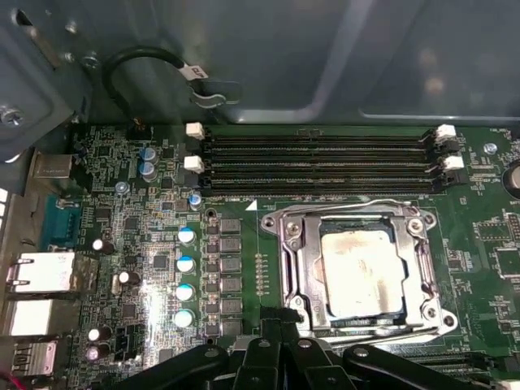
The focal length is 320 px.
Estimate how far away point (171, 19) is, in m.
0.131
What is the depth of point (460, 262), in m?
0.184
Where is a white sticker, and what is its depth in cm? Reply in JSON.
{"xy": [192, 72], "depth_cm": 16.0}
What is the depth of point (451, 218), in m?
0.192
